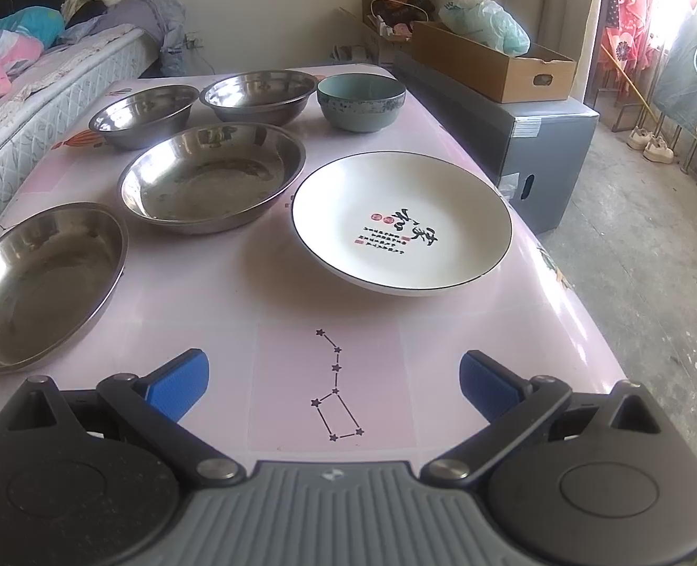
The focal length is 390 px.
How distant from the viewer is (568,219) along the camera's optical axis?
46.66 inches

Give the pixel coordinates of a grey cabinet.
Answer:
(537, 151)

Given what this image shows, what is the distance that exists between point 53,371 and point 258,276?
18.5 cm

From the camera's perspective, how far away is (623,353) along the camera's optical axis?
2.707ft

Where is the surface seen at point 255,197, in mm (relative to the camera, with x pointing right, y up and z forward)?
(-92, 85, 377)

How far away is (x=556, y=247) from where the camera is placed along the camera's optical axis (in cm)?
108.4

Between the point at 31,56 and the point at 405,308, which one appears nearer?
the point at 405,308

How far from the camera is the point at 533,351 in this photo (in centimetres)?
26.4

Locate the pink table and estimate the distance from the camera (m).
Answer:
(232, 303), 0.289 m

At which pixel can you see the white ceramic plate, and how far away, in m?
(400, 223), 0.353 m

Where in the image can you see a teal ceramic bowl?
[361, 100]

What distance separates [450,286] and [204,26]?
2.00 meters

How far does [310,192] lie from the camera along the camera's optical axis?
0.34 m

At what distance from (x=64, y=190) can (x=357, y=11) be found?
180.9 centimetres

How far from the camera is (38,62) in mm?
923

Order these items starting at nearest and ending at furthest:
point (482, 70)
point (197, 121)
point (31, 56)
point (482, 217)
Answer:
point (482, 217) < point (197, 121) < point (482, 70) < point (31, 56)

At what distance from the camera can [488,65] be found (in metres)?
0.78

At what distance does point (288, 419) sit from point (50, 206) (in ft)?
1.30

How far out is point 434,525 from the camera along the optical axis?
0.150ft

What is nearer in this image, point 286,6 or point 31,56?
point 31,56

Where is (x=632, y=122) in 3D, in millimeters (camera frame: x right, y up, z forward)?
(1737, 940, 1780)
